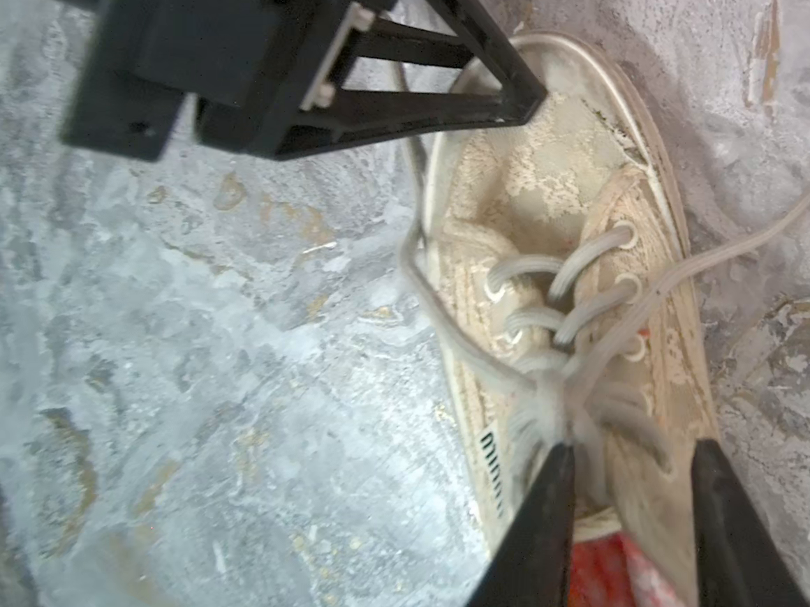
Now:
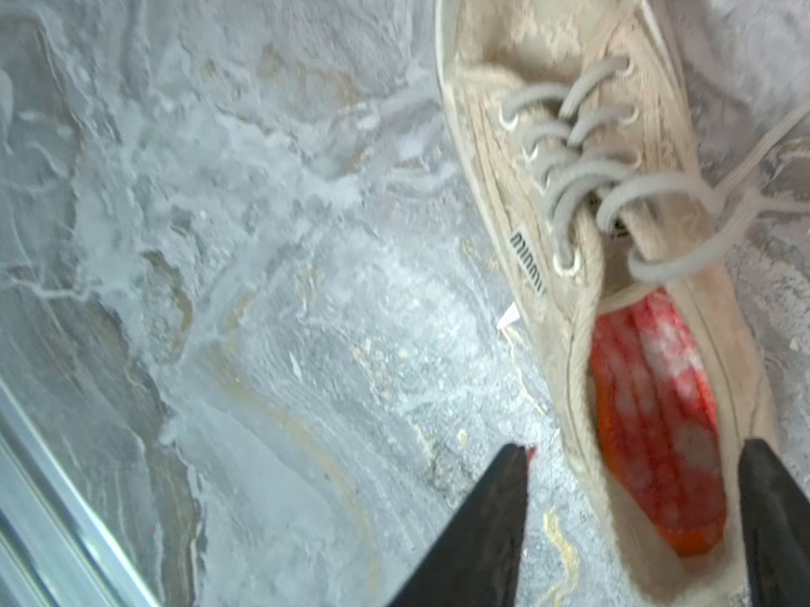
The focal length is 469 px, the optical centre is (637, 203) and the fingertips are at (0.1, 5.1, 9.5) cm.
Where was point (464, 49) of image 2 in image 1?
[457, 205]
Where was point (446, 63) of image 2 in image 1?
[435, 219]
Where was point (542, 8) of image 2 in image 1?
[543, 163]
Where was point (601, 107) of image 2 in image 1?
[600, 289]
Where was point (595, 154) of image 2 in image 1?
[587, 349]
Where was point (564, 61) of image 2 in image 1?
[561, 218]
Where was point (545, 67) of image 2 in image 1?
[540, 223]
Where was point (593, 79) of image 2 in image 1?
[593, 253]
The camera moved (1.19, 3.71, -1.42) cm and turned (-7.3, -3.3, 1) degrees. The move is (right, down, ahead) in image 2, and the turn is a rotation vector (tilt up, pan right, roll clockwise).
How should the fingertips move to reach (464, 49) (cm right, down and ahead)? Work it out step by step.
Same point in image 1: (457, 205)
Lens distortion: small, but non-square pixels can throw off triangulation
Depth by eye ≈ 18.3 cm
Right of the camera ≈ -6.7 cm
Down from the camera ≈ -5.6 cm
From the fingertips = (right, down, depth) - fingertips = (-6.7, -5.6, 18.3) - (0.1, 5.1, 9.5) = (-6.8, -10.7, 8.8) cm
Between the fingers? no
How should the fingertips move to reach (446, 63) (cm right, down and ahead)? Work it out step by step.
Same point in image 1: (435, 219)
Lens distortion: small, but non-square pixels can throw off triangulation
Depth by eye ≈ 18.6 cm
Right of the camera ≈ -7.6 cm
Down from the camera ≈ -5.2 cm
From the fingertips = (right, down, depth) - fingertips = (-7.6, -5.2, 18.6) - (0.1, 5.1, 9.5) = (-7.7, -10.3, 9.1) cm
Between the fingers? no
